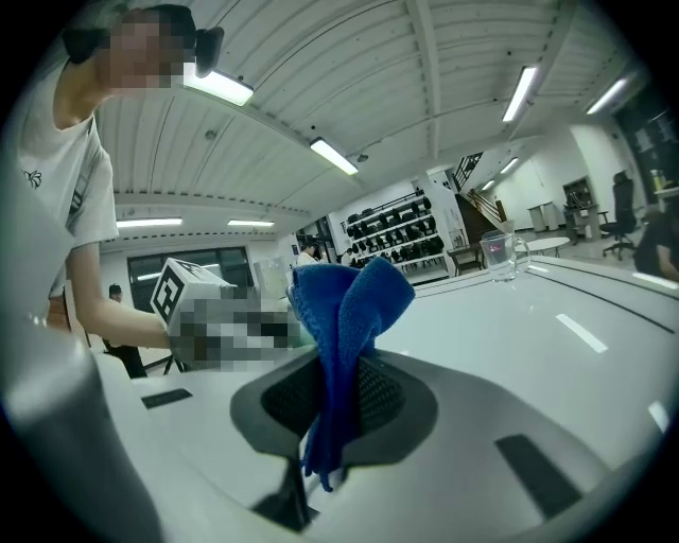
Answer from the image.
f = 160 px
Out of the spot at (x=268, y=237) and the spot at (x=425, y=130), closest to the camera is the spot at (x=425, y=130).
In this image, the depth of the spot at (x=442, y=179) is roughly 727 cm.
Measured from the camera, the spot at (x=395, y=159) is 309 cm away.
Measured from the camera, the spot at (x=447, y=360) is 16 cm away.
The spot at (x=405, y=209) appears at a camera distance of 318 cm.
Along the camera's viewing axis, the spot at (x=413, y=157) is 309 cm out.
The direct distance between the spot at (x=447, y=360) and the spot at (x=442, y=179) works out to 1025 cm.
